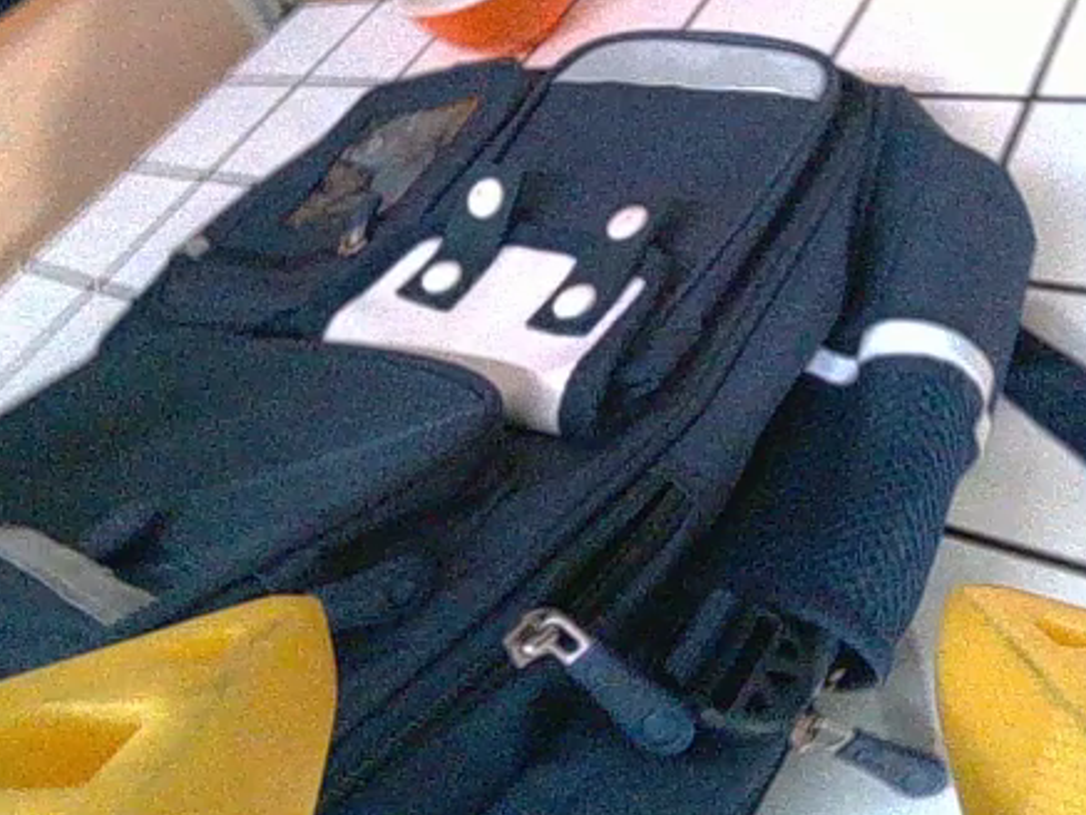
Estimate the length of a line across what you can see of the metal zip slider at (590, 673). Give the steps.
True size ~ 4.3 cm
Edge pixels: (518, 626), (691, 738)
Size in the image = sqrt((691 - 518)**2 + (738 - 626)**2) = 206 px
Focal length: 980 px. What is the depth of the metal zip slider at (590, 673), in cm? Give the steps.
Depth = focal length * true size / size in the image = 980 * 4.3 / 206 = 20.5 cm
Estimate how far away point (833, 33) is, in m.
0.49
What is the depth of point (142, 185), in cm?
68.2
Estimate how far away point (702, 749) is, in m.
0.21
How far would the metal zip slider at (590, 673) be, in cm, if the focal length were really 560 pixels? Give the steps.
Depth = focal length * true size / size in the image = 560 * 4.3 / 206 = 11.7 cm
